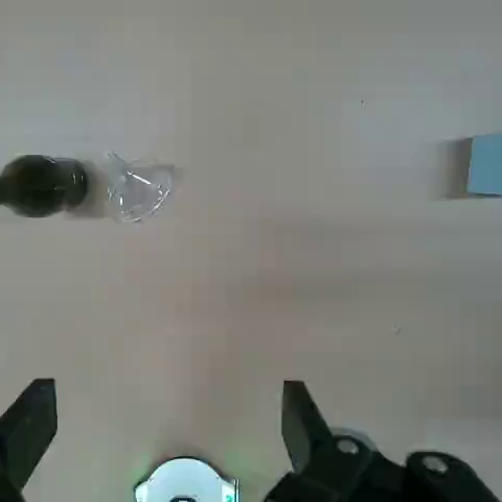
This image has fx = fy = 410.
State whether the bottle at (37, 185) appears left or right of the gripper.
left

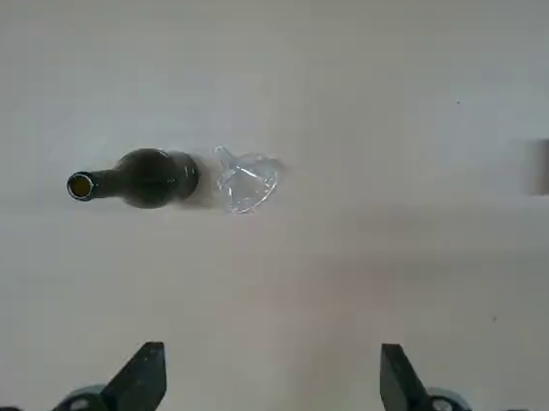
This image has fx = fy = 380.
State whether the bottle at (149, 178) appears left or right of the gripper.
left

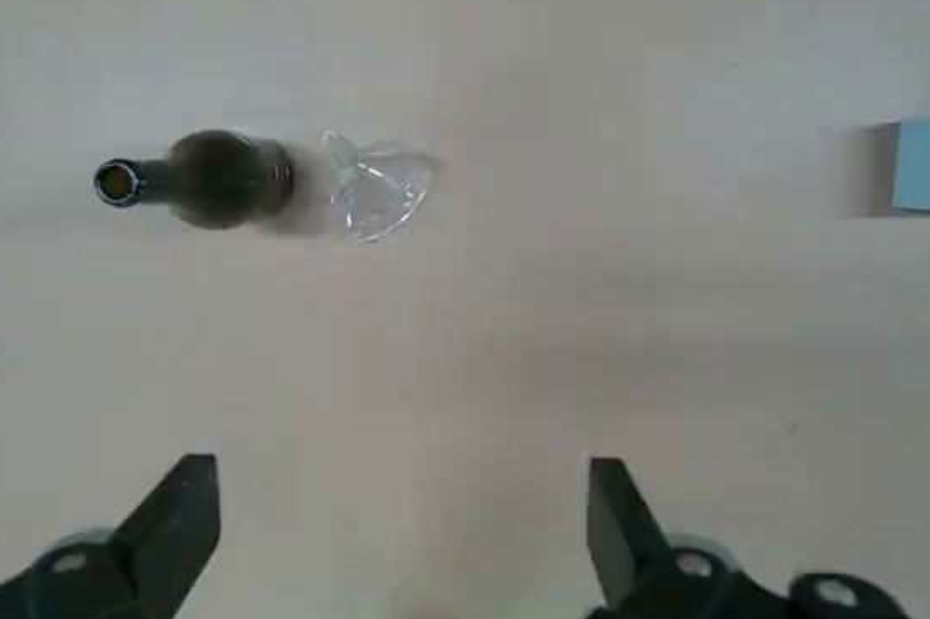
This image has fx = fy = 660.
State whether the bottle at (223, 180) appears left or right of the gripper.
left

